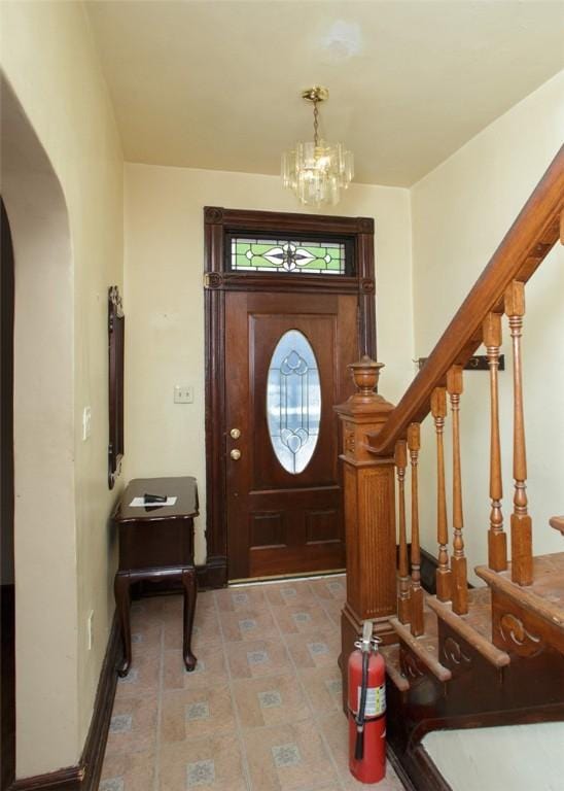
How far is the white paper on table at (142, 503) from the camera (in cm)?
245.2
